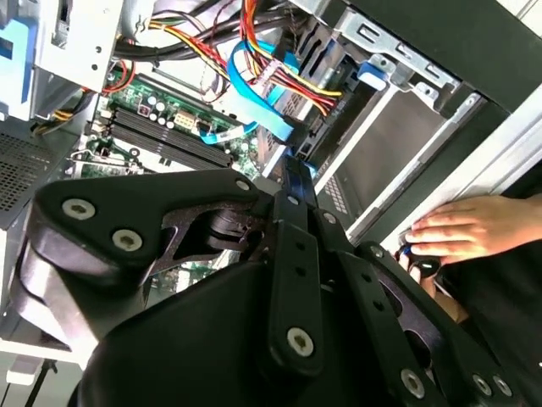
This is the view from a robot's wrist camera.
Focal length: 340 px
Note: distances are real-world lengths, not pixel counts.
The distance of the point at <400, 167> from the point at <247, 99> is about 0.157m.
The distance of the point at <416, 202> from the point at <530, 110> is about 0.276m.
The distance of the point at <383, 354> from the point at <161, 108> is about 0.320m.
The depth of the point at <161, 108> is 0.334m.
